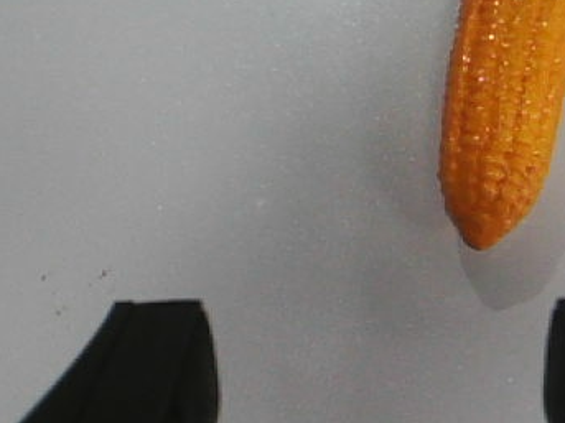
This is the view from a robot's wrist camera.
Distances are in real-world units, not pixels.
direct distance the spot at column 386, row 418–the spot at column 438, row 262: 58 mm
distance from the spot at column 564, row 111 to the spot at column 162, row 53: 165 mm
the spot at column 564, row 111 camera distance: 299 mm
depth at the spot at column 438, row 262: 296 mm
